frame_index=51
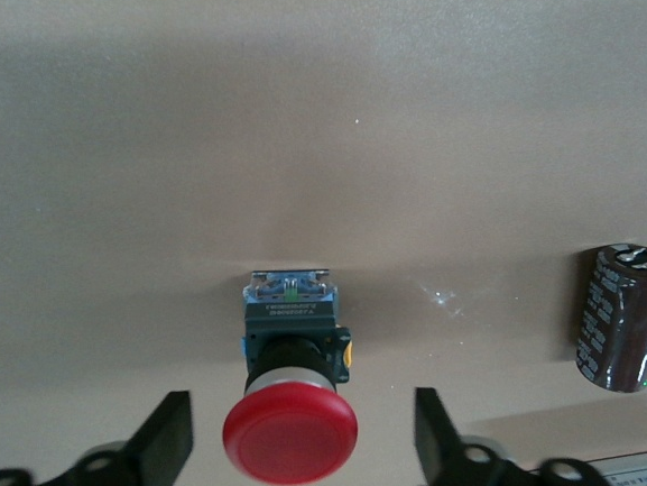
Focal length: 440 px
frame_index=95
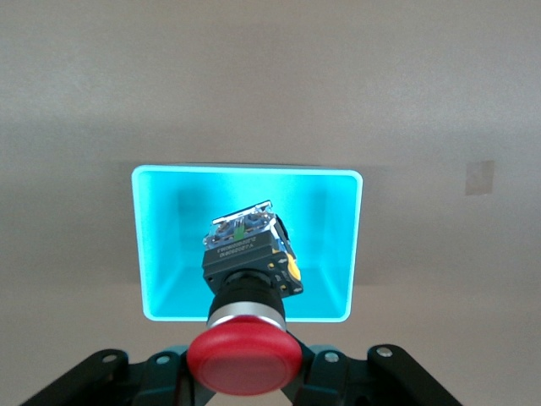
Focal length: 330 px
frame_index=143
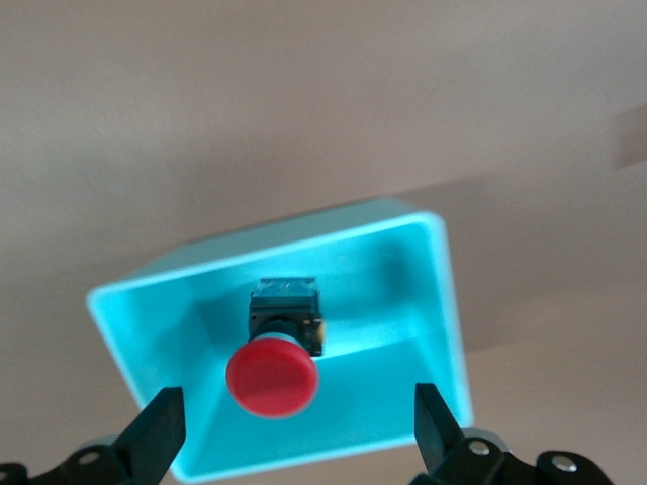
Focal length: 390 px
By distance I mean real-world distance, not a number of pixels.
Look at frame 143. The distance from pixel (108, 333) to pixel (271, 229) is 88 millimetres.
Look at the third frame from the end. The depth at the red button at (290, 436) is 120 millimetres.
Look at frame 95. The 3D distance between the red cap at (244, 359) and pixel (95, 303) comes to 251 millimetres.
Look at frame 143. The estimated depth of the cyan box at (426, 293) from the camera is 189 millimetres.
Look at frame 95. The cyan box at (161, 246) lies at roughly 239 millimetres from the camera.
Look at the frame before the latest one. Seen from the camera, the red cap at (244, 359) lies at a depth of 100 millimetres.
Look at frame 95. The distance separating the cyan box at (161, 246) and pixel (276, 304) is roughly 146 millimetres.
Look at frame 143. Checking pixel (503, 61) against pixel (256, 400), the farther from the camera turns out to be pixel (503, 61).
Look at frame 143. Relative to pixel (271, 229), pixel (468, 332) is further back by 32 millimetres.
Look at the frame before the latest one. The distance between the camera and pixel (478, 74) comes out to 256 millimetres.
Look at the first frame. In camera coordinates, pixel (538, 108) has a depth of 160 millimetres.
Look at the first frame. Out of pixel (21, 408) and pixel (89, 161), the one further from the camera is pixel (21, 408).
